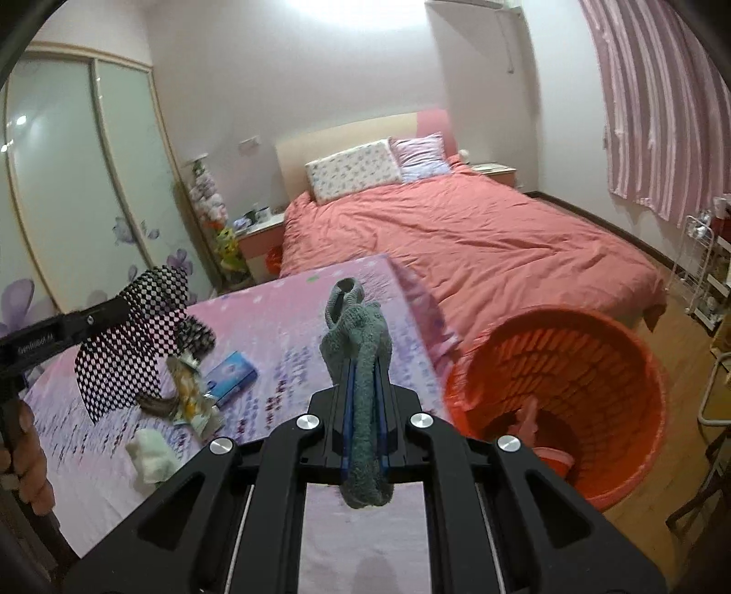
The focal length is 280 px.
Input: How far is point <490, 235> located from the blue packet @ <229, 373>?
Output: around 107.5 centimetres
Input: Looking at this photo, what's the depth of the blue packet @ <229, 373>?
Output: around 31.2 centimetres
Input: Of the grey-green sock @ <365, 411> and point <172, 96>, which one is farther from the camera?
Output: point <172, 96>
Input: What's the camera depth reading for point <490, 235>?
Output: around 106.3 centimetres
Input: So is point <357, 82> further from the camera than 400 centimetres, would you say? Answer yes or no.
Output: no
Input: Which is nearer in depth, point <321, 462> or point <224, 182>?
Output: point <321, 462>
